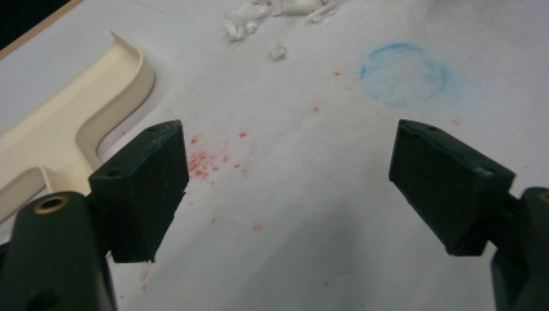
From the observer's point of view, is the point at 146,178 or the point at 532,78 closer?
the point at 146,178

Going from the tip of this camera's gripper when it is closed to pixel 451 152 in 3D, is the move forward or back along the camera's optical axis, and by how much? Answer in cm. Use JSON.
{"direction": "back", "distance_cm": 3.0}

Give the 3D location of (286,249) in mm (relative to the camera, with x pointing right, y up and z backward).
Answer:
(6, -43, -129)

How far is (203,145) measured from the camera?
0.174 m

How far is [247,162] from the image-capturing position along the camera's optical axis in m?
0.159

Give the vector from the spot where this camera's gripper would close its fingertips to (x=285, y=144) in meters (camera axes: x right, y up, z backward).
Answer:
(0.001, 0.002, -0.051)

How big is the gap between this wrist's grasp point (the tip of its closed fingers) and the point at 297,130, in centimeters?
5.5

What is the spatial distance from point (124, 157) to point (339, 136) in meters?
0.107

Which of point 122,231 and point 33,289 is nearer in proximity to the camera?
point 33,289

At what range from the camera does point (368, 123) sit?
5.94 inches

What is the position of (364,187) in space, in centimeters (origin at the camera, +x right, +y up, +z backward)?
(4.3, -1.5, -13.4)

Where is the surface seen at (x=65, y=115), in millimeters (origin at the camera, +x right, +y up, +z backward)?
(-171, 33, -228)

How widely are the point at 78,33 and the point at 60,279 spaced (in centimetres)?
34.6

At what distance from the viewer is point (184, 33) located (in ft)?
0.804

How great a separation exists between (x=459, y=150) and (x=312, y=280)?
7.7cm

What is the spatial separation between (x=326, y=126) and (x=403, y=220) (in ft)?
0.206

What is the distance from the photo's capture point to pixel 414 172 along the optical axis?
9.2cm

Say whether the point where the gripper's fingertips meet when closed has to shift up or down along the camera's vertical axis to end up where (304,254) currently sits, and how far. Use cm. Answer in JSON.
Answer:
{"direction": "down", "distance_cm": 4.9}

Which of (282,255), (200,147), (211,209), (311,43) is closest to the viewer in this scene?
(282,255)

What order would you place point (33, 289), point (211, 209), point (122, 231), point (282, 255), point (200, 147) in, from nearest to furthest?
point (33, 289), point (122, 231), point (282, 255), point (211, 209), point (200, 147)

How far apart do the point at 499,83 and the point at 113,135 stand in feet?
0.784

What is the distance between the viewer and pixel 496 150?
0.127 m

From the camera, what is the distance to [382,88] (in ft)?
0.525

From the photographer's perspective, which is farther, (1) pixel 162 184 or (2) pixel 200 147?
(2) pixel 200 147

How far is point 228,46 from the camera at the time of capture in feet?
0.715

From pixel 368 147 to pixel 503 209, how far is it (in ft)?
0.251

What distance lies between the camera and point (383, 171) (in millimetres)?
136
